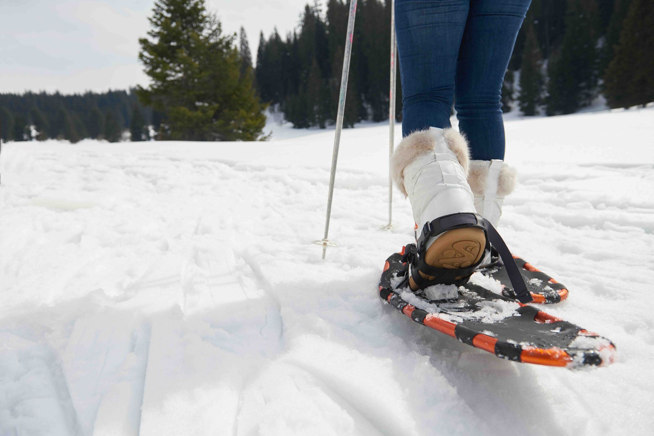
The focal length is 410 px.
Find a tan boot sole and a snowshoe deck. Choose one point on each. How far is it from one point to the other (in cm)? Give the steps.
Tan boot sole: at (454, 251), depth ~ 70.2 cm
Snowshoe deck: at (499, 324), depth ~ 67.2 cm
Difference in the image plane ~ 13.3 cm
Depth difference = 70.2 - 67.2 = 3.0 cm
Distance = sqrt(difference in the image plane**2 + depth difference**2) = sqrt(13.3**2 + 3.0**2) = 13.6 cm
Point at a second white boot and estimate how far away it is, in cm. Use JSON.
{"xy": [490, 187], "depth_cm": 92.8}
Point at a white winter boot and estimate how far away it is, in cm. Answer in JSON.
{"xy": [439, 198], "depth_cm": 74.3}
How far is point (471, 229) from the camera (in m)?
0.68
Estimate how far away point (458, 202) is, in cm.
72.3
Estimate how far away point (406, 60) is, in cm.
90.7
